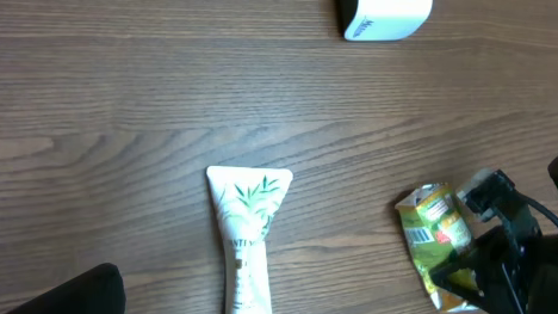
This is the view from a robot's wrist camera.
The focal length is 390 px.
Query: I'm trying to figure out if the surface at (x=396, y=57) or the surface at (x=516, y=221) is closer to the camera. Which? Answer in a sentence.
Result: Of the surface at (x=396, y=57) and the surface at (x=516, y=221), the camera is closer to the surface at (x=516, y=221).
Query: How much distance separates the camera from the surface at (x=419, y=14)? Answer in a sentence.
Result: In camera coordinates, the surface at (x=419, y=14) has a depth of 385 mm.
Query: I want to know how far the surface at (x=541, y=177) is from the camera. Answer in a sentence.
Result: From where the picture was taken, the surface at (x=541, y=177) is about 482 mm away.
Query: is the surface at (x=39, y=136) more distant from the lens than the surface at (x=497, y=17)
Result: Nope
